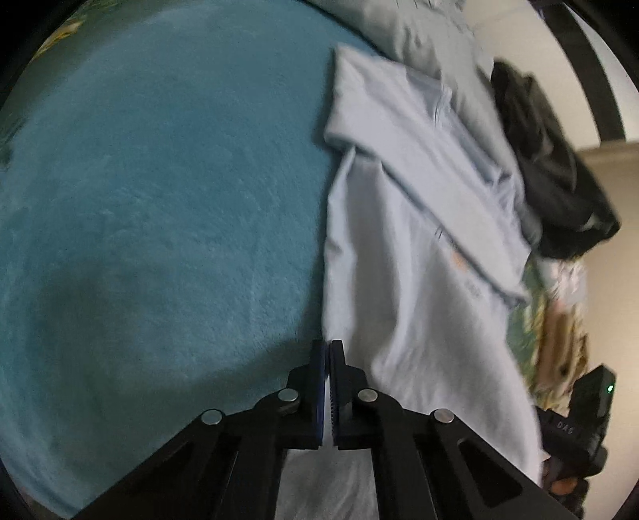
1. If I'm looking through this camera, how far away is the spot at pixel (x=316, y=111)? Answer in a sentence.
The camera is separated from the spot at pixel (x=316, y=111) by 17.0 centimeters.
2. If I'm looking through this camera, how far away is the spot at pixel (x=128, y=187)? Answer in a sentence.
The camera is separated from the spot at pixel (x=128, y=187) by 10.6 centimeters.
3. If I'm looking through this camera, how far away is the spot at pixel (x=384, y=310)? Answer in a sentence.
The camera is separated from the spot at pixel (x=384, y=310) by 15.2 centimeters.
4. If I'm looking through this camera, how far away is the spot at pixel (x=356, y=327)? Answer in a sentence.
The camera is separated from the spot at pixel (x=356, y=327) by 15.4 centimeters.
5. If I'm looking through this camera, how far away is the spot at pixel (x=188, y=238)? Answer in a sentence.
The camera is separated from the spot at pixel (x=188, y=238) by 12.5 centimeters.
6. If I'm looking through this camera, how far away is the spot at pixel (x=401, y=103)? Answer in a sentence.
The camera is separated from the spot at pixel (x=401, y=103) by 19.2 centimeters.
